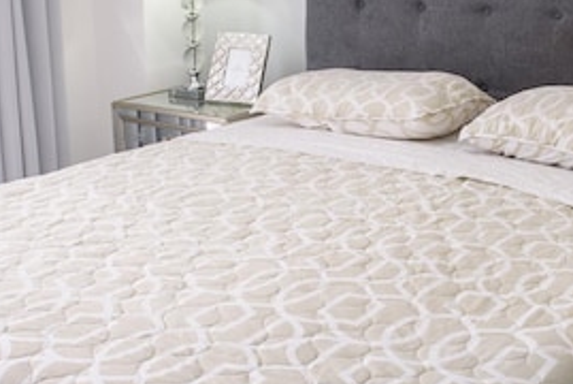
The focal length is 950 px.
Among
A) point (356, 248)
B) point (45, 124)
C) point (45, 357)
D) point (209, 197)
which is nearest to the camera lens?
point (45, 357)

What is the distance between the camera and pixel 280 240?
1.93m

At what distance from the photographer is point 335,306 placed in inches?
63.0

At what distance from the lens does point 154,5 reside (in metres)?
3.54

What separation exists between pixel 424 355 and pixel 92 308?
0.56 metres

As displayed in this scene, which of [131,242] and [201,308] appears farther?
[131,242]

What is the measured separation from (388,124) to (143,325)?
136cm

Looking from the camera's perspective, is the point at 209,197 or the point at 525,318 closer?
the point at 525,318

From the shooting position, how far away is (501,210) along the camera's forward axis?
82.9 inches

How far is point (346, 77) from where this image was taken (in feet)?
9.61

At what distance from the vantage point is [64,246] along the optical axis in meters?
1.92

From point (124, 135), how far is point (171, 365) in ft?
7.32

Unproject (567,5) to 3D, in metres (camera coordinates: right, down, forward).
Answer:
(0.83, -0.55, 2.74)

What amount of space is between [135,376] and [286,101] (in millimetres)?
1691

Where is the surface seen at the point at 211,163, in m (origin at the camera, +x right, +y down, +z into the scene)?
(-0.20, -0.08, 2.56)

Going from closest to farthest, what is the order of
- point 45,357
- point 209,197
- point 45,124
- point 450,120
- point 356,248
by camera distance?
1. point 45,357
2. point 356,248
3. point 209,197
4. point 450,120
5. point 45,124

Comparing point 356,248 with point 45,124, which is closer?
point 356,248

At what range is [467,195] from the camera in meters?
2.23

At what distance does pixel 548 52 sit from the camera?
280cm

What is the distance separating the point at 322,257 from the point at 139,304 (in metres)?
0.38

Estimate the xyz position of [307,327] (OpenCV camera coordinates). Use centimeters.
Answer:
(3, 21, 152)

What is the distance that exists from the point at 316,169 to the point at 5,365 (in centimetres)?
120

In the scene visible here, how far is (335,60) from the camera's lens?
3.27m
